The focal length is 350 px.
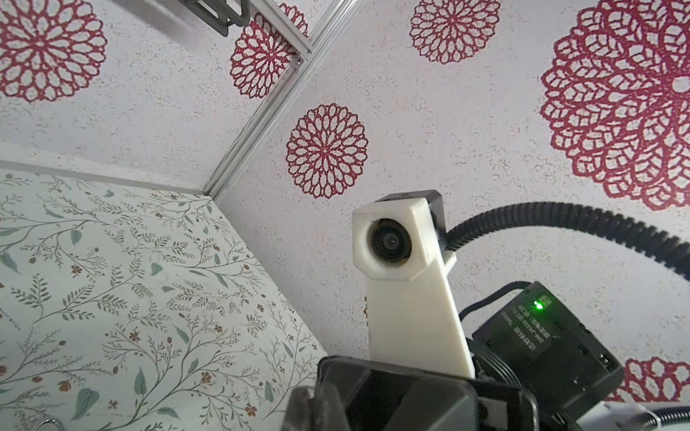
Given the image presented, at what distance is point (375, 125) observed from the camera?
30.34 inches

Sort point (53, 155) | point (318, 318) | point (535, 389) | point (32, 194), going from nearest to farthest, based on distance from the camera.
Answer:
point (535, 389), point (32, 194), point (53, 155), point (318, 318)

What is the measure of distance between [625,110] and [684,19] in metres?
0.15

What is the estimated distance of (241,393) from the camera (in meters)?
0.49

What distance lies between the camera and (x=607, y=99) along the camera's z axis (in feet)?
2.05

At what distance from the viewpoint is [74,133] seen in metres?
0.55

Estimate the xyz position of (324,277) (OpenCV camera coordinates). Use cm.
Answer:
(-5.3, 13.1, 79.8)

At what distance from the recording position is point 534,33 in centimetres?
67.3

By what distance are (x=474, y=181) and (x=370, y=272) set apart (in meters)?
0.59

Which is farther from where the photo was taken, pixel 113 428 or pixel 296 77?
pixel 296 77

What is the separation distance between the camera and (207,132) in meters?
0.77

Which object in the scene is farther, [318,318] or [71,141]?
[318,318]

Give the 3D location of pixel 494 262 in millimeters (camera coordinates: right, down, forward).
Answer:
(279, 83, 685)

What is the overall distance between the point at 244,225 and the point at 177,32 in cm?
44.3

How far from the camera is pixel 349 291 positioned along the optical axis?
77.8 centimetres

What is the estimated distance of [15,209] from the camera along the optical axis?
1.395 feet

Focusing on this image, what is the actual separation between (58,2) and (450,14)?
676 millimetres

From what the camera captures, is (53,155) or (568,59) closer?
(53,155)

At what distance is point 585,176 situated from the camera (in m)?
0.63

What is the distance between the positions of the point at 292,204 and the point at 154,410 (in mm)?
516

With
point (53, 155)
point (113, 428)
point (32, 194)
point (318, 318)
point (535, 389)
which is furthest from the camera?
point (318, 318)

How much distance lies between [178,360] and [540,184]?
0.65 m

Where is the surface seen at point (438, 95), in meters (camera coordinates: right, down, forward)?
(0.188, -0.233, 0.728)
